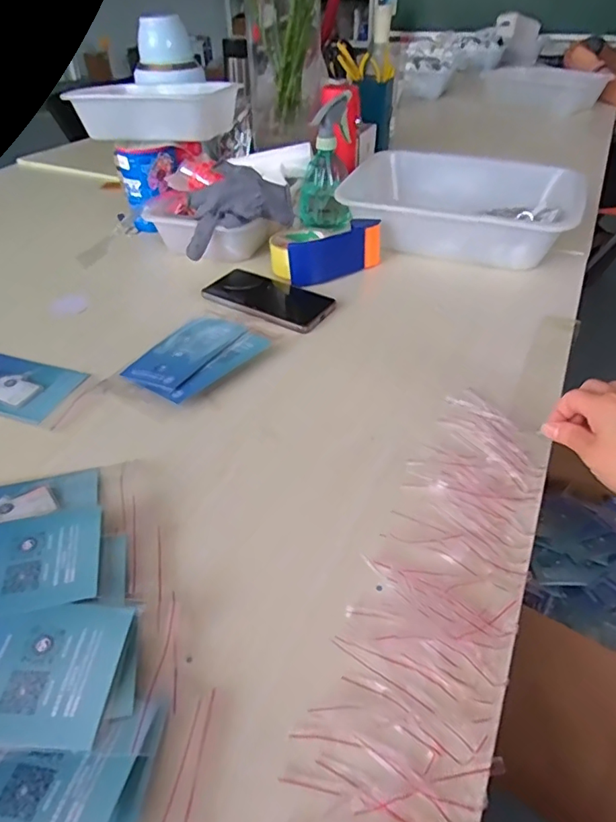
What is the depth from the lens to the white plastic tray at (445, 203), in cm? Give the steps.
Edges: (335, 195), (580, 223)
Physical size across the view: about 38.0 cm
Size in the image = sqrt((580 - 335)^2 + (223 - 195)^2) = 247 px
Focal length: about 510 px
Depth = focal length * physical size / size in the image = 510 * 38.0 / 247 = 78.5 cm
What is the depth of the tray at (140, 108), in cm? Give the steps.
Edges: (63, 100), (236, 100)
Physical size across the view: about 28.5 cm
Size in the image = 236 - 63 = 173 px
Depth = focal length * physical size / size in the image = 510 * 28.5 / 173 = 84.0 cm
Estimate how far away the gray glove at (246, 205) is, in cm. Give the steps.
Edges: (189, 210), (293, 210)
Physical size across the view: about 15.0 cm
Size in the image = 293 - 189 = 104 px
Depth = focal length * physical size / size in the image = 510 * 15.0 / 104 = 73.6 cm
